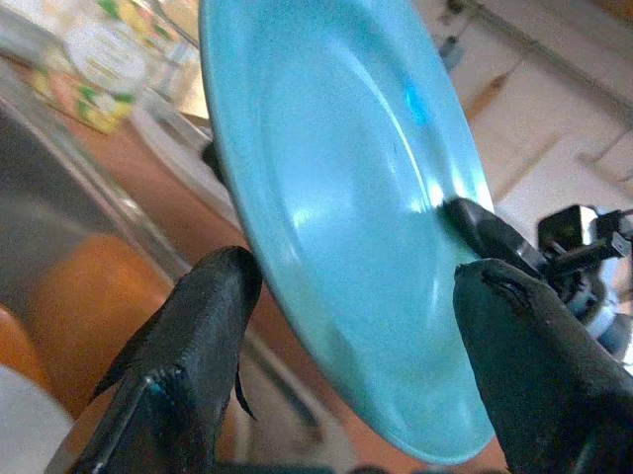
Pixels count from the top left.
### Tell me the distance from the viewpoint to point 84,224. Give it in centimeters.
Point 84,224 sits 27.9 centimeters from the camera.

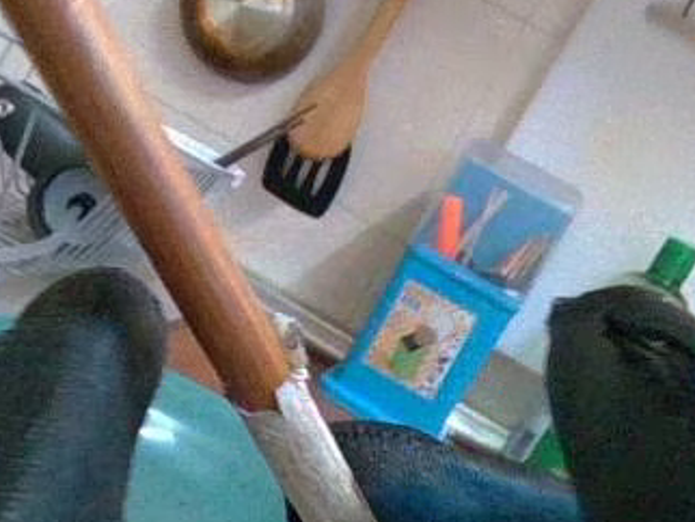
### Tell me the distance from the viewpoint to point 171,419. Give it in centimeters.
Point 171,419 sits 41.1 centimeters from the camera.

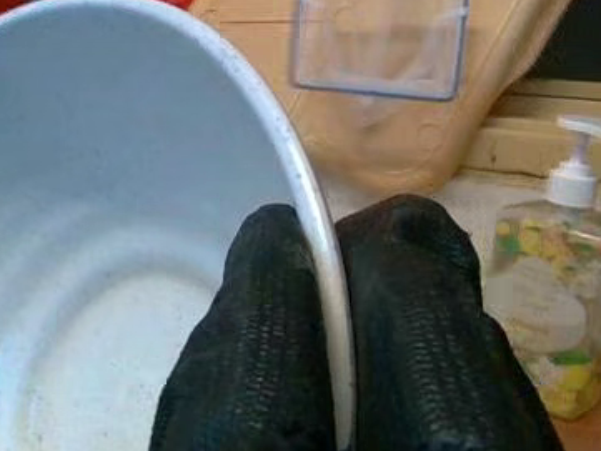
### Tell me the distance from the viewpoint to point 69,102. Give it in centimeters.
Point 69,102 sits 15.2 centimeters from the camera.

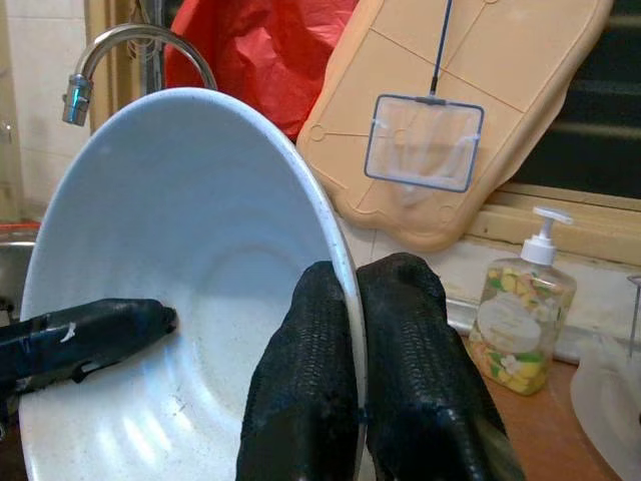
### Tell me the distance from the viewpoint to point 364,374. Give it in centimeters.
Point 364,374 sits 6.9 centimeters from the camera.

